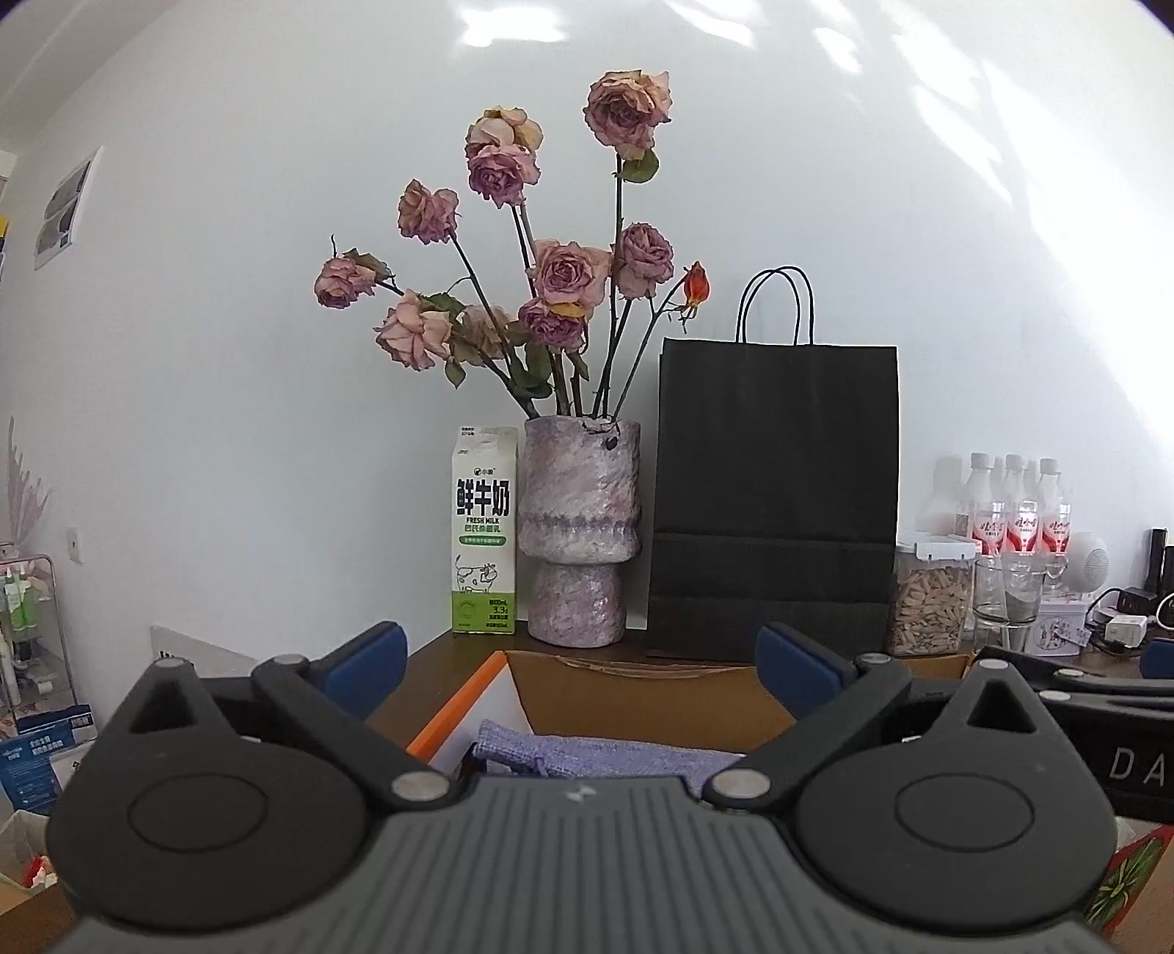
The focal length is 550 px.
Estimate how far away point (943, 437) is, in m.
0.571
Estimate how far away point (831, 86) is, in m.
0.569
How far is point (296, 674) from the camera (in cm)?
8.6
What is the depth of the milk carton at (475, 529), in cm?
61.0
